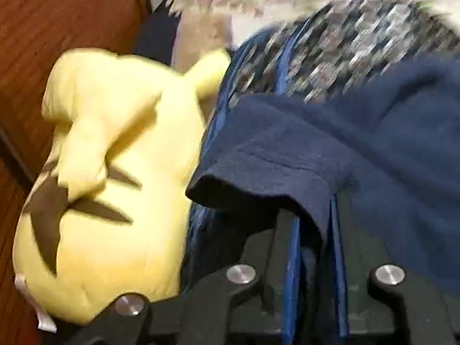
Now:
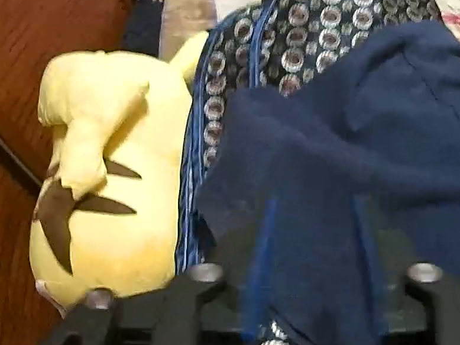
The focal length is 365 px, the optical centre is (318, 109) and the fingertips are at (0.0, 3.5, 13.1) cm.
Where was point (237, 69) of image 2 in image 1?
[264, 86]
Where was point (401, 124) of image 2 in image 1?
[422, 156]
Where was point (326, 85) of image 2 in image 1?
[351, 108]
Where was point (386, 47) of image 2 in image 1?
[417, 79]
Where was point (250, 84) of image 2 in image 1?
[275, 95]
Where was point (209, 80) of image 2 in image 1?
[234, 94]
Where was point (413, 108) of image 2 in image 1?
[436, 143]
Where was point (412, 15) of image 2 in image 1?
[443, 53]
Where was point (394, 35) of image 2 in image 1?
[425, 69]
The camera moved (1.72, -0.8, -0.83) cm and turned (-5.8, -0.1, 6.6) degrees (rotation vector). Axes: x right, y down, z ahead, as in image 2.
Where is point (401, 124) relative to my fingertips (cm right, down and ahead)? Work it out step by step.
In image 1: (422, 156)
Lens distortion: too large to triangulate
Estimated depth: about 20.4 cm
Right of the camera = (x - centre x) * depth / focal length = (401 - 318) * 20.4 / 365 = 4.6 cm
Down from the camera = (y - centre y) * depth / focal length = (124 - 109) * 20.4 / 365 = 0.8 cm
Offset = (right, down, depth) - fingertips = (4.6, 0.8, 20.4) - (0.0, 3.5, 13.1) = (4.6, -2.7, 7.3) cm
Between the fingers? no
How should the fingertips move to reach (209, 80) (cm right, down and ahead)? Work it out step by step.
In image 1: (234, 94)
Lens distortion: small
With the camera's turn undone = (234, 94) rotated by (5.8, 0.1, -6.6) degrees = (231, 67)
Disparity in x = 231 - 209 = 22 px
Pixels from centre = 231 - 318 = -87 px
Depth = (focal length * move right - pixels from centre * move ahead) / disparity = (365 * 1.72 - (-87) * (-0.83)) / 22 = (627.8 - 72.21) / 22 = 555.59 / 22 = 25.3 cm
Right of the camera: about -7.8 cm
Down from the camera: about -2.1 cm
Offset = (right, down, depth) - fingertips = (-7.8, -2.1, 25.3) - (0.0, 3.5, 13.1) = (-7.8, -5.6, 12.2) cm
Between the fingers? no
